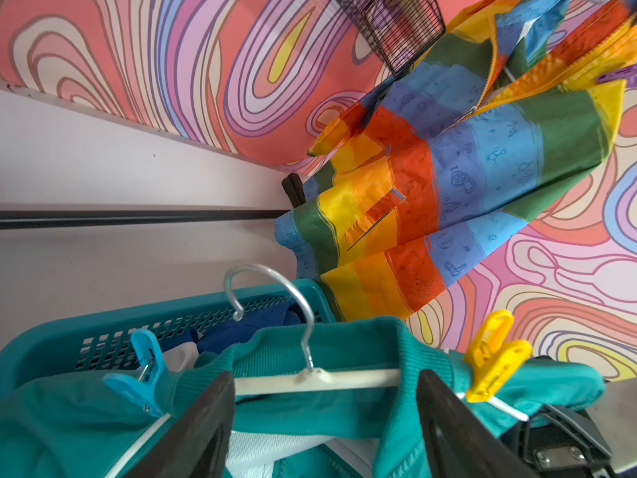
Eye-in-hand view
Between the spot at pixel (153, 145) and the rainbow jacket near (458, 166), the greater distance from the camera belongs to the spot at pixel (153, 145).
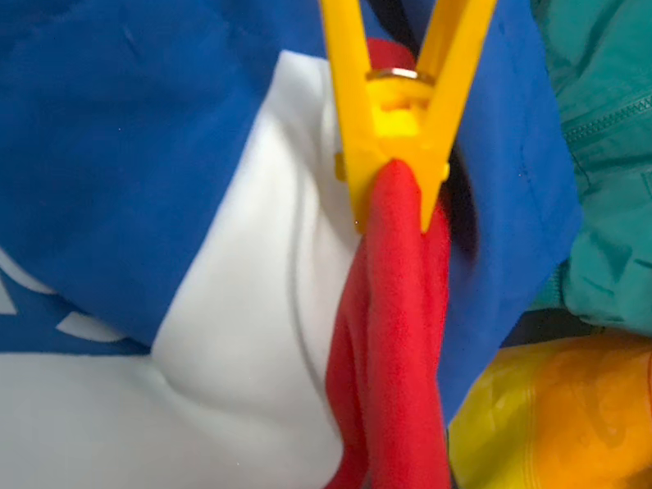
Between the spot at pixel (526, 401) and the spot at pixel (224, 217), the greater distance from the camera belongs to the spot at pixel (526, 401).
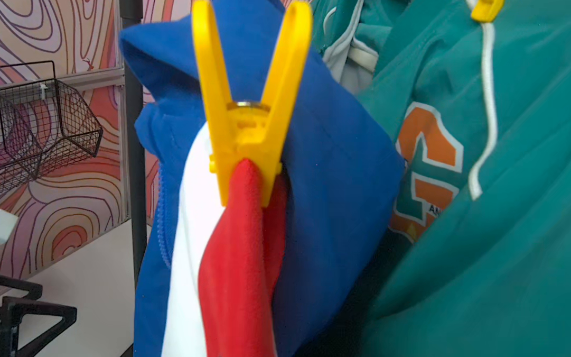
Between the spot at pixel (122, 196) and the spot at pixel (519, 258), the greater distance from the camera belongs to the spot at pixel (122, 196).
